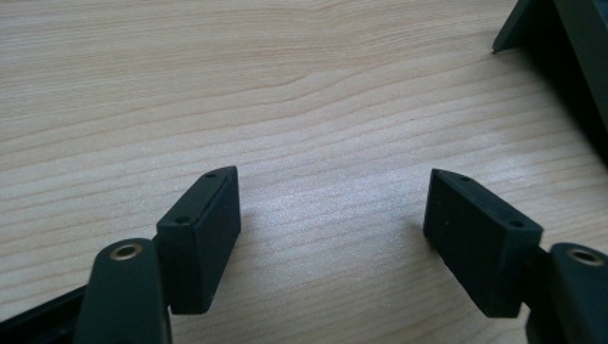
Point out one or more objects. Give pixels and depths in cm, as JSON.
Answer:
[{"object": "basket", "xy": [552, 43], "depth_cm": 15.8}]

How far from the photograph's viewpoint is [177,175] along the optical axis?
120 millimetres

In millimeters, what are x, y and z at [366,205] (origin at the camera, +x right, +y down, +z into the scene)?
(23, 12, 116)

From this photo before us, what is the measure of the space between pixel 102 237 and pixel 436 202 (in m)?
0.111

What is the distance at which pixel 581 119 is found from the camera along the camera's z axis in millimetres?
136

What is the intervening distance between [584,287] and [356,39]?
140 millimetres

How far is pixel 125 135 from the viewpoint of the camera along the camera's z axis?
12.8cm

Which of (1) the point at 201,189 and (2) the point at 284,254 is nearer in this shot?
(1) the point at 201,189

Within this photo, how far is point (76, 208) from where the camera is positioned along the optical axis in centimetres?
11.3

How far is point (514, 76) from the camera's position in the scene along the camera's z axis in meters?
0.148

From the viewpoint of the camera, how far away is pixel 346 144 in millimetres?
129

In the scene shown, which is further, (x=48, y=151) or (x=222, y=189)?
(x=48, y=151)

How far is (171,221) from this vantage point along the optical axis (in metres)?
0.066

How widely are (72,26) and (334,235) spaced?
170 millimetres

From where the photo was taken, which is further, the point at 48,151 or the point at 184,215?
the point at 48,151

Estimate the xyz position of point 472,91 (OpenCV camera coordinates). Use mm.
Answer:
(78, -38, 143)

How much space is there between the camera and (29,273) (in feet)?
0.333

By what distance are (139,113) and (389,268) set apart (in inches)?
4.68
